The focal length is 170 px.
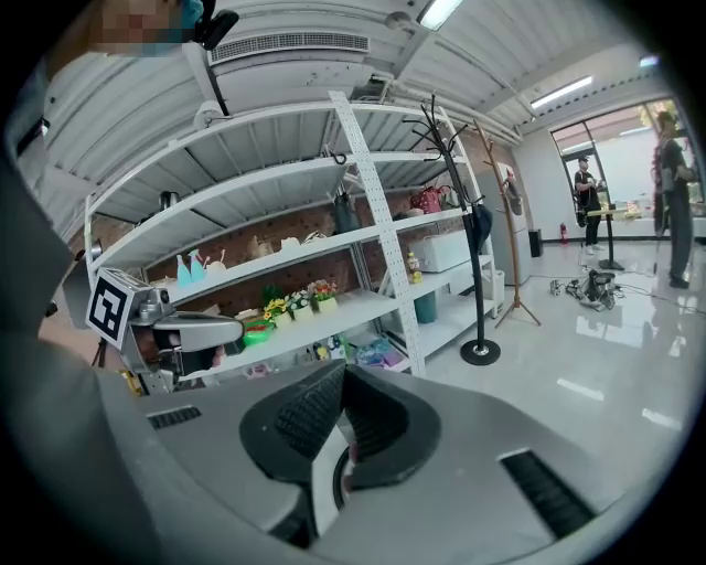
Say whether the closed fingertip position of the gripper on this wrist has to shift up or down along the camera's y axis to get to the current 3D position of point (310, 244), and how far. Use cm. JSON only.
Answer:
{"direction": "up", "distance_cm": 23.1}

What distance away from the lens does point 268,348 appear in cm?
76.2

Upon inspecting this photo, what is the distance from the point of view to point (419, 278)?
1065 millimetres

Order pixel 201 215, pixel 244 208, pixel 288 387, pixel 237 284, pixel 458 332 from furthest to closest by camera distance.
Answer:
pixel 237 284 → pixel 458 332 → pixel 244 208 → pixel 201 215 → pixel 288 387

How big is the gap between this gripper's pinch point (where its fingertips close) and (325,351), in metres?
1.05

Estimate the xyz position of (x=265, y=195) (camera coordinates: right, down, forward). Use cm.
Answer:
(-52.7, -53.2, 89.7)

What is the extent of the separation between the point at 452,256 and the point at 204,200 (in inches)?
61.88

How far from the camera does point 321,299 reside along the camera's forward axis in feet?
3.48

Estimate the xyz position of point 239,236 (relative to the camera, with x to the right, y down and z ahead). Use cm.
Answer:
(-93.0, -38.1, 122.7)

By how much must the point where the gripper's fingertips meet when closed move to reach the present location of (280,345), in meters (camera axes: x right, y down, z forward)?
(-0.343, 0.268, 0.663)

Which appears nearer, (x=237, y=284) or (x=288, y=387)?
(x=288, y=387)

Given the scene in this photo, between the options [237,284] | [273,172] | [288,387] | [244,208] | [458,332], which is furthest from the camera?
[237,284]

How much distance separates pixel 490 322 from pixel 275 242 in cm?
205.6

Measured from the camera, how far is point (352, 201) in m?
0.80

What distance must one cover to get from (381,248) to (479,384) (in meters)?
1.34

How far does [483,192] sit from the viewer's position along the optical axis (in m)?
1.57

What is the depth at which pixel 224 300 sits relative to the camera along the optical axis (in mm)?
1236

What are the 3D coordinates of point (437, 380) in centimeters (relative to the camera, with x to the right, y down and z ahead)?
(57.4, 65.1, 93.7)

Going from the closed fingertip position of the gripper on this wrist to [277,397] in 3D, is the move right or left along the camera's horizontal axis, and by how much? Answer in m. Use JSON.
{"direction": "left", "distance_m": 0.022}

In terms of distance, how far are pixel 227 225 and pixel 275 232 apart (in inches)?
15.42

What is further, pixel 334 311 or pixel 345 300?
pixel 345 300

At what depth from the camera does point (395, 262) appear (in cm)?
90.3

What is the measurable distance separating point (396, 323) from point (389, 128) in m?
1.65

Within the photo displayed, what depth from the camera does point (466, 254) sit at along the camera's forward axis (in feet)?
3.83

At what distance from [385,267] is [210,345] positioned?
5.147 feet

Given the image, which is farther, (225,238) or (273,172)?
(225,238)

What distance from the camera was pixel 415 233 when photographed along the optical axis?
5.345 ft
